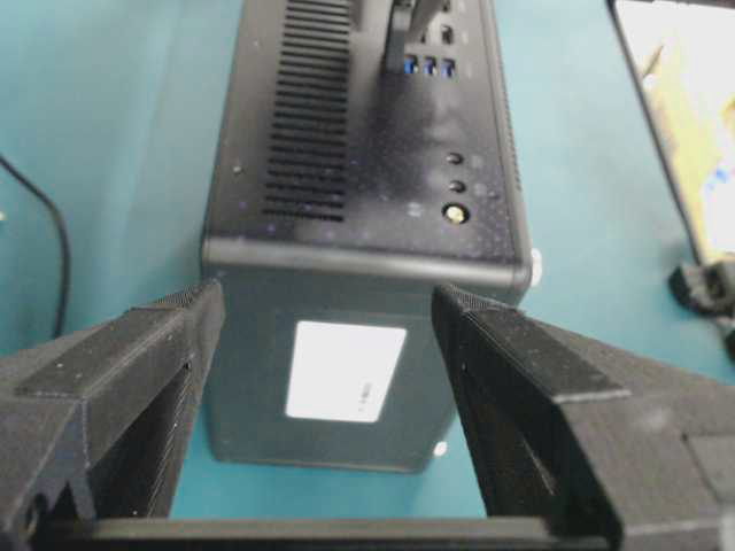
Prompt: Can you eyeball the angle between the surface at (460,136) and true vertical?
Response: 88 deg.

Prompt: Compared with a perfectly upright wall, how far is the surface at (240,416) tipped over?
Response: 1 deg.

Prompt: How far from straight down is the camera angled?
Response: 37 deg.

